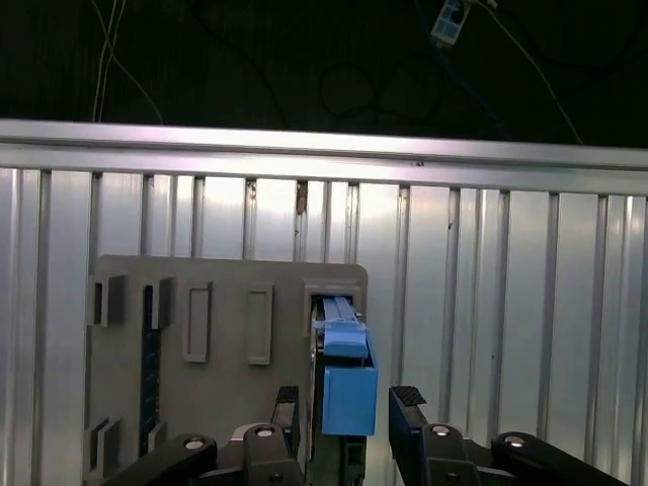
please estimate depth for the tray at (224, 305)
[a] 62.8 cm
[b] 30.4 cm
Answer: [b] 30.4 cm
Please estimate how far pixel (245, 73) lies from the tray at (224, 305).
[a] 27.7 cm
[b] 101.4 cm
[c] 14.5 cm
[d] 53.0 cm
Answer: [b] 101.4 cm
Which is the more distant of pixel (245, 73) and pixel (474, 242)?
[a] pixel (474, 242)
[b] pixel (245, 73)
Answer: [b] pixel (245, 73)
